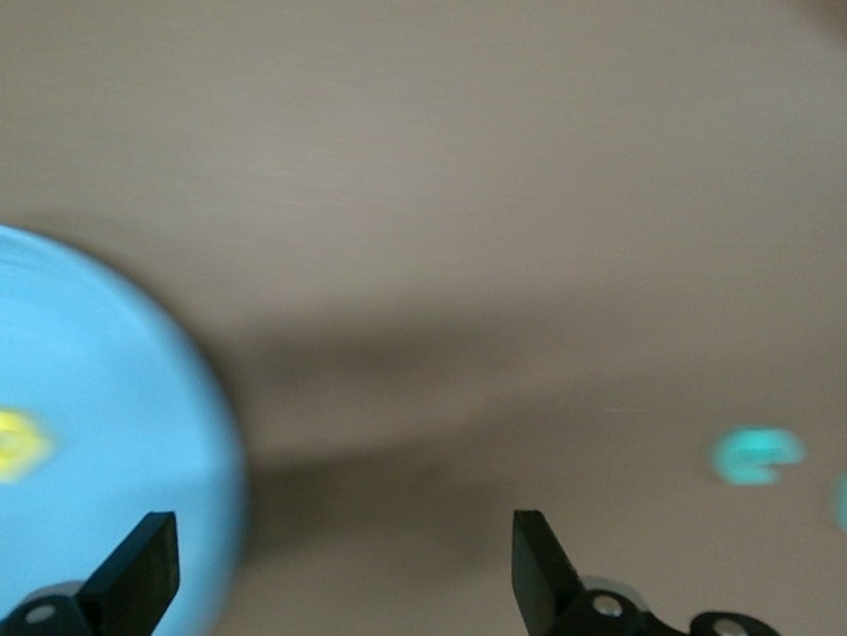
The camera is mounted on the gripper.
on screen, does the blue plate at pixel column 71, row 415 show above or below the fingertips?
above
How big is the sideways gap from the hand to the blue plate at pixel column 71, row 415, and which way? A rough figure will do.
11 centimetres left
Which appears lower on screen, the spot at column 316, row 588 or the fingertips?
the spot at column 316, row 588
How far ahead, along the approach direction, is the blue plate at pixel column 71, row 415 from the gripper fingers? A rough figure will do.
5 centimetres
